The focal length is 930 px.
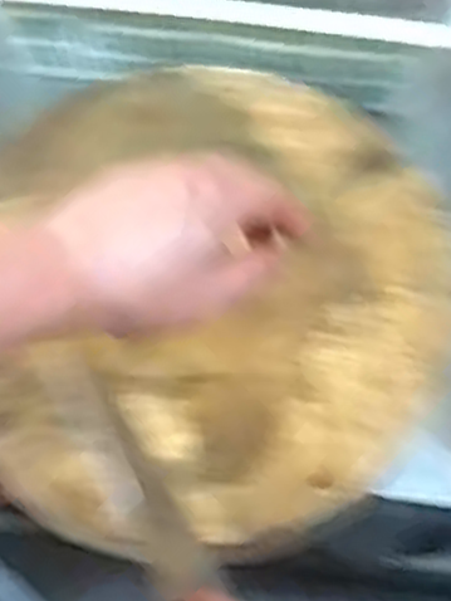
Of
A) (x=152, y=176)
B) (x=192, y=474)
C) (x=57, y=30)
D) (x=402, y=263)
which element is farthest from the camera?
(x=57, y=30)

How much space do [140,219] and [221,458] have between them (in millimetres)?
301

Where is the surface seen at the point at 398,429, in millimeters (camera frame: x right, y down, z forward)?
(128, 94, 691)

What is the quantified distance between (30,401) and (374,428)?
254 millimetres

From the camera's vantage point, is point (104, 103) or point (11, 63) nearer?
point (104, 103)

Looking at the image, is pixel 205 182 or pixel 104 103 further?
pixel 104 103

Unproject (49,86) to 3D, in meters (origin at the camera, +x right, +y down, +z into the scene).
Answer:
(-0.177, -0.216, 0.926)

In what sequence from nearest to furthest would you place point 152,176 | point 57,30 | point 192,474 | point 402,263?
point 152,176 → point 192,474 → point 402,263 → point 57,30

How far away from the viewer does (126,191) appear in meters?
0.433

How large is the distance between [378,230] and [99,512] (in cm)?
31.6

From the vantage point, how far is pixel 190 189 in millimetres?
437

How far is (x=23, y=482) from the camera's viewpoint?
2.198ft

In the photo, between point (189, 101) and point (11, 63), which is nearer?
point (189, 101)

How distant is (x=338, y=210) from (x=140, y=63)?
9.33 inches

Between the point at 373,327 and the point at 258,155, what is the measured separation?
18.6 centimetres

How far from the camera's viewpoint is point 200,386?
712mm

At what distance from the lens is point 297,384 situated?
71.3cm

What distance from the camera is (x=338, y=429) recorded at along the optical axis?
2.272 ft

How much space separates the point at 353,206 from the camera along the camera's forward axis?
0.775 m

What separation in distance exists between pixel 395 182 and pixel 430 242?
5.8cm

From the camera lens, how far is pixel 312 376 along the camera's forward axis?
2.346 feet

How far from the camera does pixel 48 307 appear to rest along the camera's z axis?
397mm

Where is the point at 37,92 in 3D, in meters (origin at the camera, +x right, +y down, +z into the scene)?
(-0.189, -0.209, 0.926)
